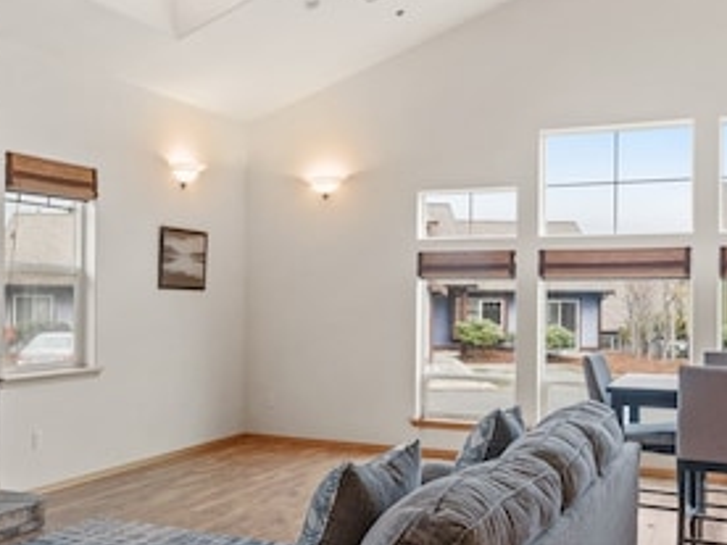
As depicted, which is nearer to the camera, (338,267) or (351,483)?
(351,483)

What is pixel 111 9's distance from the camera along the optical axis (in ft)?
16.3

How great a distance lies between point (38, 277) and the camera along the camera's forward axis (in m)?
5.43

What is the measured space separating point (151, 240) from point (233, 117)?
5.03 ft

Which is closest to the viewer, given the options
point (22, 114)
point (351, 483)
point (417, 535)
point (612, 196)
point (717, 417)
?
point (417, 535)

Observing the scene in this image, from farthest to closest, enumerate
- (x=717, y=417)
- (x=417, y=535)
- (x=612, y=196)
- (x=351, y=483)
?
(x=612, y=196), (x=717, y=417), (x=351, y=483), (x=417, y=535)

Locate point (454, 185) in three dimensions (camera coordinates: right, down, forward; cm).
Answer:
(72, -69, 682)

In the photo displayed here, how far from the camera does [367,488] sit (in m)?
2.05

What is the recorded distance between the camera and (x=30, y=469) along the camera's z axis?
5243 millimetres

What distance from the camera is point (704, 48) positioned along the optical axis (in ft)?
20.1

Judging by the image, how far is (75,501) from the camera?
515 centimetres

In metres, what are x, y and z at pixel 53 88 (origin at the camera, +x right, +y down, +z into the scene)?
(-1.99, -1.18, 5.43)

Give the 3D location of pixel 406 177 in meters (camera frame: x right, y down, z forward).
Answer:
(0.35, -0.77, 6.98)

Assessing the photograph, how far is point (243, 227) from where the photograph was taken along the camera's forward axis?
7.50 metres

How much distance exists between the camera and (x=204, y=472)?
6.07 meters

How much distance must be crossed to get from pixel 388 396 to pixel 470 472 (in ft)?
16.2

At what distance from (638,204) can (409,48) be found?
2.19 meters

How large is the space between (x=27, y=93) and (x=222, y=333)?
107 inches

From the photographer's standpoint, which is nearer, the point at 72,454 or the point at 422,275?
the point at 72,454

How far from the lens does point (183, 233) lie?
6635mm

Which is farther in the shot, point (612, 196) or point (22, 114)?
point (612, 196)

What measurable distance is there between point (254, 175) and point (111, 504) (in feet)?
11.0

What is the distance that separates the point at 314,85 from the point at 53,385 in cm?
325
